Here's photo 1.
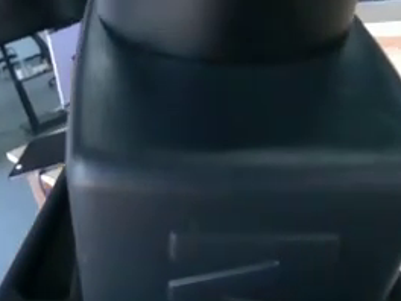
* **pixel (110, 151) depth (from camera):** 1.9 in.
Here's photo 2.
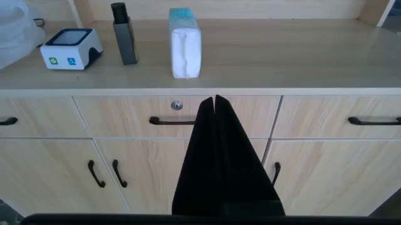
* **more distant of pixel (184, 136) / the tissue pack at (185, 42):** Pixel (184, 136).
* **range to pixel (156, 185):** 24.0 in.
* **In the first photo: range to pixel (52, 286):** 3.1 in.
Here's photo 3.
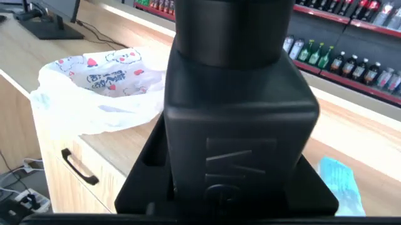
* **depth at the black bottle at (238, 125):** 2.0 in.
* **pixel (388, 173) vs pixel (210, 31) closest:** Pixel (210, 31).
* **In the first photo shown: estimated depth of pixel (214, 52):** 2.3 in.
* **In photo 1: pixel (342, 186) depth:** 2.0 in.
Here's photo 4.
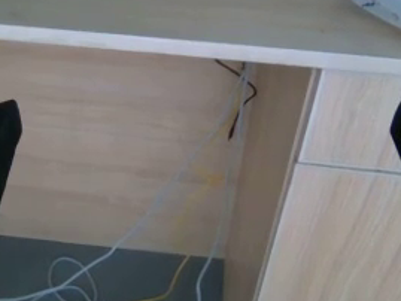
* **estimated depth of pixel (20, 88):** 43.6 in.
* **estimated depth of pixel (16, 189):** 52.3 in.
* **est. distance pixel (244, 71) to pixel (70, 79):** 15.1 in.
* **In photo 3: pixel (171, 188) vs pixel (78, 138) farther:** Pixel (78, 138).
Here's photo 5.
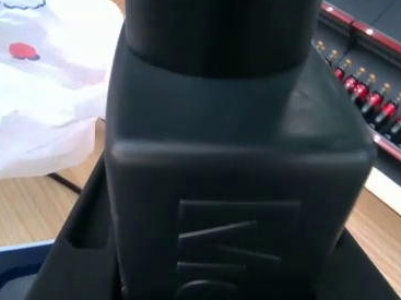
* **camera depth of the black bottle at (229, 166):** 2.0 in.
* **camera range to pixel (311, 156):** 2.0 in.
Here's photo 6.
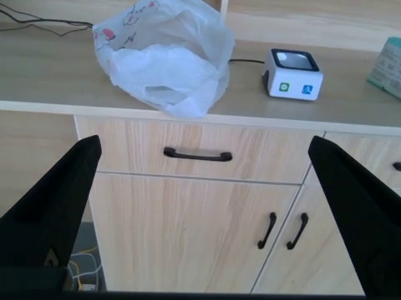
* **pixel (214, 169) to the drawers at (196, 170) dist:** 1.5 in.
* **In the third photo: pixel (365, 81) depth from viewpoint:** 66.9 in.
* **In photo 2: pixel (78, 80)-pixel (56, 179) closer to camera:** Pixel (78, 80).
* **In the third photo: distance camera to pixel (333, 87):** 21.8 in.
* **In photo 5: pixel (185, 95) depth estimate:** 2.2 in.
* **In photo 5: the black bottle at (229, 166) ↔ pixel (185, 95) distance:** 0.5 in.
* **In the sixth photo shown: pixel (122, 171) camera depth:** 21.6 in.
